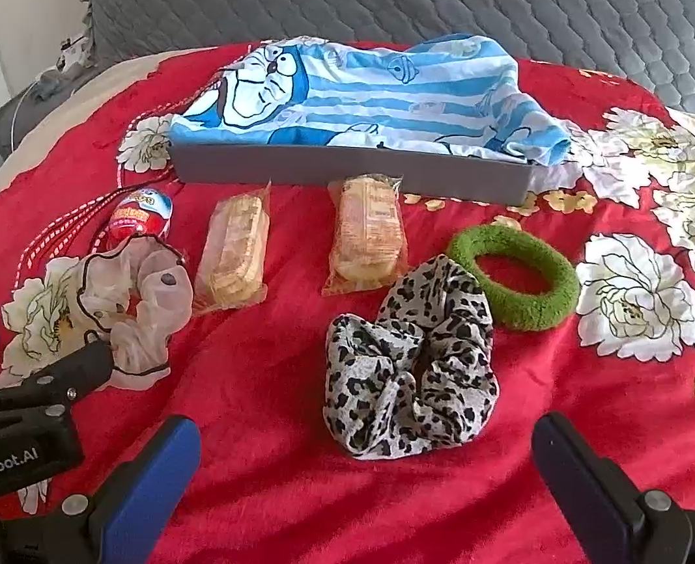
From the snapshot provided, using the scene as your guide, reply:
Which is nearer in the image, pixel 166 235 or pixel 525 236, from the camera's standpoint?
pixel 525 236

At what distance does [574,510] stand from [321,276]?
0.623 ft

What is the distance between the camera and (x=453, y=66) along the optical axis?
37.9 cm

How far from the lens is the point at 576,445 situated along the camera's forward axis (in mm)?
77

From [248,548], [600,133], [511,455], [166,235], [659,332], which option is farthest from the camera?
[600,133]

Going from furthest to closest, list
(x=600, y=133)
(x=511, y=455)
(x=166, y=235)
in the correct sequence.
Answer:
(x=600, y=133)
(x=166, y=235)
(x=511, y=455)

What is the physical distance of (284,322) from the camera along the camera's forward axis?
0.218 m

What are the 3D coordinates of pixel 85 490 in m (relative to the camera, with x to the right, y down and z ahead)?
(-0.142, 0.108, 0.157)

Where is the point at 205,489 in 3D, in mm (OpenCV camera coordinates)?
(-66, 93, 156)

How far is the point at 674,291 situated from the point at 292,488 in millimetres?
262

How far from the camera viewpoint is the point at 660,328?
0.185 meters

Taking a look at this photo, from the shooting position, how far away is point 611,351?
186mm

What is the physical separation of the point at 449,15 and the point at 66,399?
701 millimetres

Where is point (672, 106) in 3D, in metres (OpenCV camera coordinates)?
(0.614, -0.352, 0.520)

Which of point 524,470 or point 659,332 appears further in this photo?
point 659,332

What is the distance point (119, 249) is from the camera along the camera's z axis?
224 millimetres

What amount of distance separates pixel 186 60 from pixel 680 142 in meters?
0.683

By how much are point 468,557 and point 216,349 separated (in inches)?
6.37

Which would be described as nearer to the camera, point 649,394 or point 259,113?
point 649,394

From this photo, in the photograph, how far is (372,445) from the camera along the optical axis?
5.76 inches

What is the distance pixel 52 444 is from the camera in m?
0.089

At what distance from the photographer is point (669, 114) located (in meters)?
0.370

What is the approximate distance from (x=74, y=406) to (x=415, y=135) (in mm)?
339
